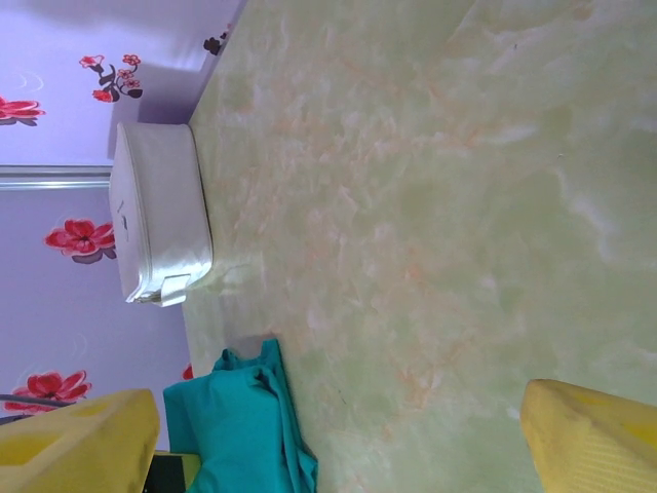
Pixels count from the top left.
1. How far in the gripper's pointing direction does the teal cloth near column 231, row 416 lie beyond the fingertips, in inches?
9.4 inches
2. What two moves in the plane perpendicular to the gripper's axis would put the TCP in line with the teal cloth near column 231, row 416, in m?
left by 0.108 meters, down by 0.267 meters
